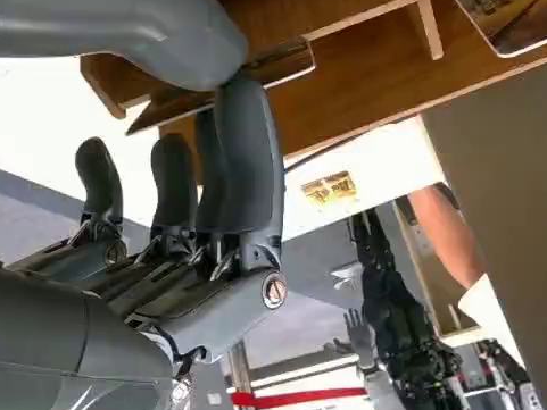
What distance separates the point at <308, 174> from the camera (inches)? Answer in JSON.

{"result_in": 20.1}

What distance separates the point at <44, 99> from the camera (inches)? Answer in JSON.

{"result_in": 12.6}

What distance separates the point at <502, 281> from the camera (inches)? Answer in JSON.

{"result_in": 10.4}

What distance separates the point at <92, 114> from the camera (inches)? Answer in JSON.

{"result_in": 13.6}

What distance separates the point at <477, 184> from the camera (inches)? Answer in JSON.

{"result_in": 11.8}

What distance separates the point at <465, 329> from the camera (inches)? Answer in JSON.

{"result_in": 93.8}

